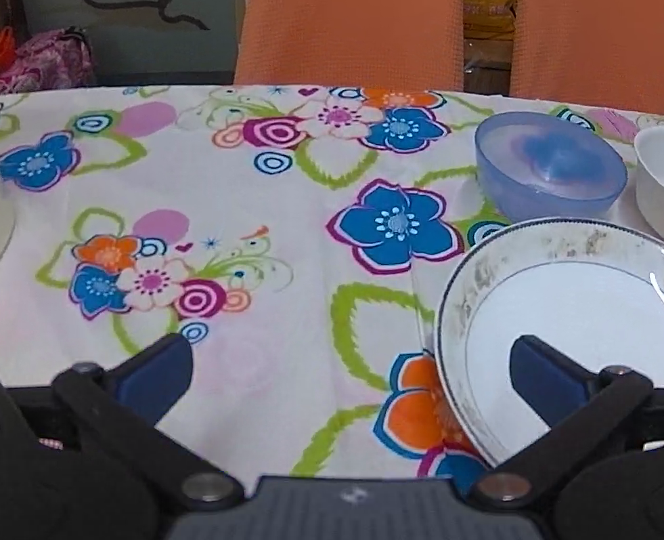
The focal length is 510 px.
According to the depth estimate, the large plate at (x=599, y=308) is 0.249 m from the camera.
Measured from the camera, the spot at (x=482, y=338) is 0.225 m away.
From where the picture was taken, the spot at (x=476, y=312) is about 0.232 m away.
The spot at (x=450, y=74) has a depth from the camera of 0.751 m.
